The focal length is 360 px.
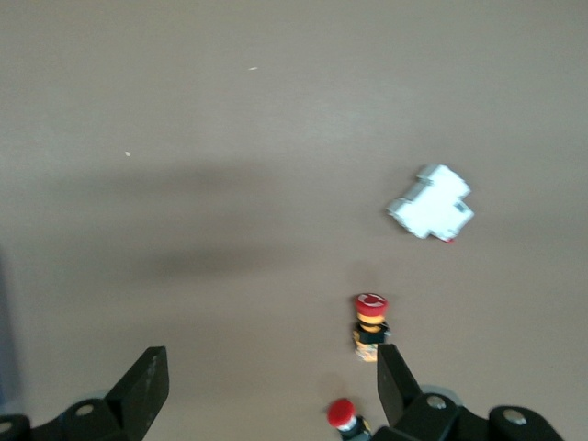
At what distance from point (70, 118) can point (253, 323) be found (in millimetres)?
312

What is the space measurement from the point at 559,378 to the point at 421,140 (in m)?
0.39

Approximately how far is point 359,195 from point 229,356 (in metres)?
0.26

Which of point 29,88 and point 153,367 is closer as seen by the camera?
point 153,367

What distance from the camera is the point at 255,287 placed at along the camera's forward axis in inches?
17.06

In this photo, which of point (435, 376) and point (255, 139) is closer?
point (255, 139)

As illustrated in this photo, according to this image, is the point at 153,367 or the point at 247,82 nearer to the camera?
the point at 153,367

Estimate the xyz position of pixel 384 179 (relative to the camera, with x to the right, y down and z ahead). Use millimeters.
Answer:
(103, -50, 416)

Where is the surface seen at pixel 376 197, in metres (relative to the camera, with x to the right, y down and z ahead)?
(0.094, -0.029, 0.420)

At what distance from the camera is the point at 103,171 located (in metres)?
0.40

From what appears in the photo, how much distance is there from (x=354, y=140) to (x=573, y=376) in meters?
0.45

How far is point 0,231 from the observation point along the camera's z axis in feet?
1.31

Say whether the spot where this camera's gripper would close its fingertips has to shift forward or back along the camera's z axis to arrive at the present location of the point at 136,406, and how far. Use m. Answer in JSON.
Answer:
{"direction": "back", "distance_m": 0.045}

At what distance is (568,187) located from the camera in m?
0.43

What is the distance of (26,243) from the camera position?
0.41m

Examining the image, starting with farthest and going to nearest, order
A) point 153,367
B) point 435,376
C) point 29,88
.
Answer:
point 435,376, point 29,88, point 153,367

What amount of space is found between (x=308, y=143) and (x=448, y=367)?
0.35 m

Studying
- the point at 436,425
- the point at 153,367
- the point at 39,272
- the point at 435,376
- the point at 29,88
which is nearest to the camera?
the point at 436,425

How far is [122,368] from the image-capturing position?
444 millimetres

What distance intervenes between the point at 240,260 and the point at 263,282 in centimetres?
3.9

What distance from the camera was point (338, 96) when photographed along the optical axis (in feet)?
1.29

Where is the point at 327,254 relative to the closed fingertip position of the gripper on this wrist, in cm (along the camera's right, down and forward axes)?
(4.9, -2.1, 26.6)

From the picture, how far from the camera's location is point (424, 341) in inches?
18.19

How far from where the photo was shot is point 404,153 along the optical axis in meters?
0.41

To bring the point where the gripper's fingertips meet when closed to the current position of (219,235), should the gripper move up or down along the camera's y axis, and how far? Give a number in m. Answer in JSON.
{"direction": "up", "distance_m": 0.044}

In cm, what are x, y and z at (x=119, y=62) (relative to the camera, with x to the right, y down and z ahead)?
(-18.7, -17.0, 37.3)

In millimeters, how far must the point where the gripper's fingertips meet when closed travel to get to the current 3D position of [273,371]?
323
